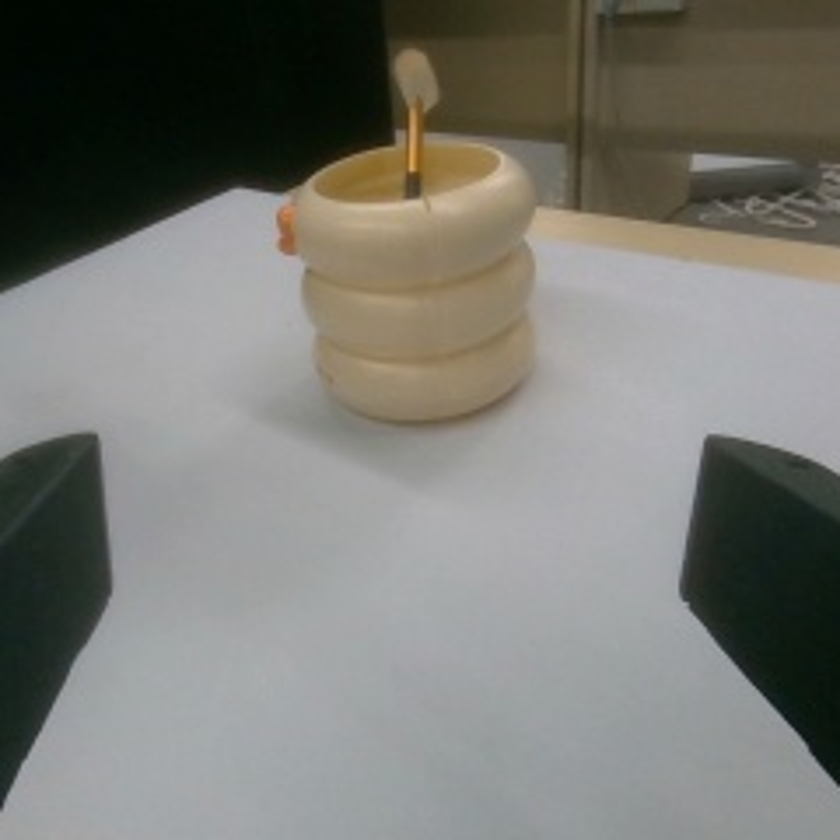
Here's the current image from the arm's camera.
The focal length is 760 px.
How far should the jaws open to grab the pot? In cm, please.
9.8 centimeters
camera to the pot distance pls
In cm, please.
29.6 centimeters
